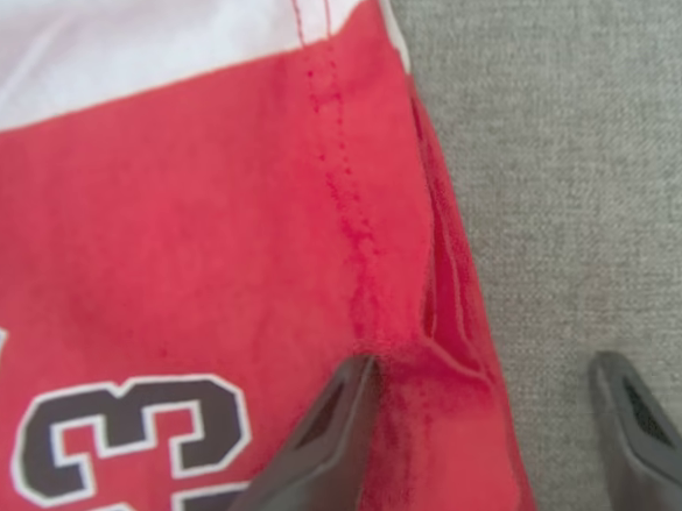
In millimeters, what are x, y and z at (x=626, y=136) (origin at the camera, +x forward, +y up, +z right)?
(96, 22, 50)

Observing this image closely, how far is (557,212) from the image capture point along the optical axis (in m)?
0.095

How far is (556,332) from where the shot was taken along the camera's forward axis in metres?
0.089

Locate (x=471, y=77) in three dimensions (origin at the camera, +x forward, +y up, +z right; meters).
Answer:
(0.110, 0.034, 0.024)

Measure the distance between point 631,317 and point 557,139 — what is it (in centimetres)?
3.5

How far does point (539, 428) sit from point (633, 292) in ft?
0.092

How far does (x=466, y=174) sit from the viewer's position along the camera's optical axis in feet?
0.340

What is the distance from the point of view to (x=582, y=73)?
0.338 ft

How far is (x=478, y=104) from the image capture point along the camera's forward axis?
108mm

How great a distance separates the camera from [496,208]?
9.9cm

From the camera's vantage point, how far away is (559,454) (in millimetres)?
82

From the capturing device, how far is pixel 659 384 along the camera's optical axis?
0.264 feet

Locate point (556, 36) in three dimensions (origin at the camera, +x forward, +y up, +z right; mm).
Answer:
(107, 42, 40)

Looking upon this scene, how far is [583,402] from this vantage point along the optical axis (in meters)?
0.084

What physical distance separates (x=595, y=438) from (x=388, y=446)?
0.119 feet
